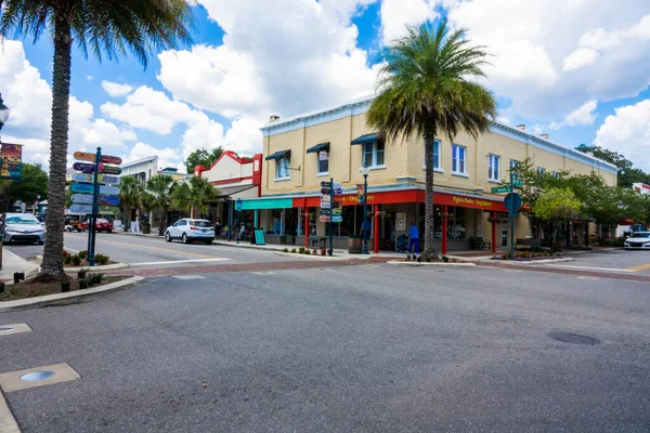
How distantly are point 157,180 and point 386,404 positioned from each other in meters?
39.5

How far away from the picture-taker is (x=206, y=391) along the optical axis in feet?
12.5

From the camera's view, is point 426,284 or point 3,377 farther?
point 426,284

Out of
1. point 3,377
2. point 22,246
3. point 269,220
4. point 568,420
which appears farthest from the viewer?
point 269,220

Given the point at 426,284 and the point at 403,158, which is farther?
the point at 403,158

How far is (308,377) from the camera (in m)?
4.16

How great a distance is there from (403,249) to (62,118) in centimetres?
1695

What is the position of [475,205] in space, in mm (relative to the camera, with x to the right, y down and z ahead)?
(8223, -623, 23125)

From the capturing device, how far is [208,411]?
11.2 ft

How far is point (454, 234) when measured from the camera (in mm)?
25312

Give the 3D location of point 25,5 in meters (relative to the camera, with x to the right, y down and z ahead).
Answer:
(-6.82, -4.80, 9.61)

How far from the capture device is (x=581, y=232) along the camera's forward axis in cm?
3972

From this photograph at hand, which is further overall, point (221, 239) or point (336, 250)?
point (221, 239)

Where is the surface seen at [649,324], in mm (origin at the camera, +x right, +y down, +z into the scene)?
(5103, 1695, 6637)

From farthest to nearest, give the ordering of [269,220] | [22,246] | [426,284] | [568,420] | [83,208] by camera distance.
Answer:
[269,220], [22,246], [83,208], [426,284], [568,420]

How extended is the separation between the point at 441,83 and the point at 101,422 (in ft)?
53.3

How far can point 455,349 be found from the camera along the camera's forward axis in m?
5.12

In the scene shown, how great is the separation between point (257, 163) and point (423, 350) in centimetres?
2822

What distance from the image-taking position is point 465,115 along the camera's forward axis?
56.5 feet

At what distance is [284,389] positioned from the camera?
3861 millimetres

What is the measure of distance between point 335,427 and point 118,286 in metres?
7.59

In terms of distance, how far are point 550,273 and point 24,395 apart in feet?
47.8

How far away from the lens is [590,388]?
3947mm
